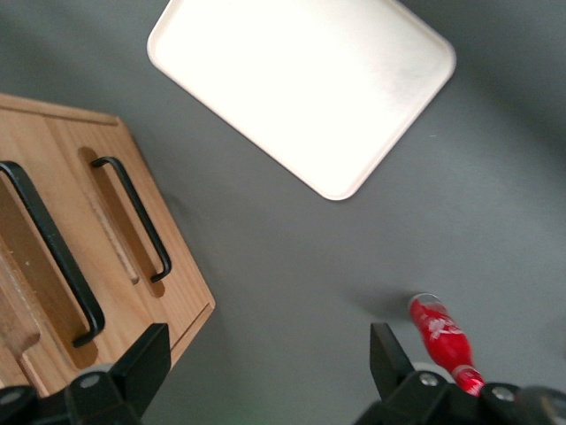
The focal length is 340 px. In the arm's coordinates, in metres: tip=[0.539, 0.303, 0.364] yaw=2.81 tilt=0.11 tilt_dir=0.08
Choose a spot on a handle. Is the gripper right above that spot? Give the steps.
Handle: pixel (26, 190)
Spot straight below the gripper: (307, 204)
Gap right in the image ~ -0.212 m
Gap up in the image ~ 0.054 m
Image right, in the arm's axes = (cos(yaw), sin(yaw)) = (cos(2.81), sin(2.81)) = (-0.946, 0.326)
Image up, in the arm's axes = (-sin(yaw), cos(yaw)) = (-0.326, -0.946)
Move = gap right * image right + gap up * image up = -0.212 * (-0.946, 0.326) + 0.054 * (-0.326, -0.946) = (0.183, -0.120) m
Target = tip + move = (0.539, 0.303) + (0.183, -0.120) = (0.722, 0.183) m
Distance to move = sqrt(0.183**2 + (-0.120)**2) = 0.219 m
Lined up (within 0.02 m)? 0.219 >= 0.02, so no
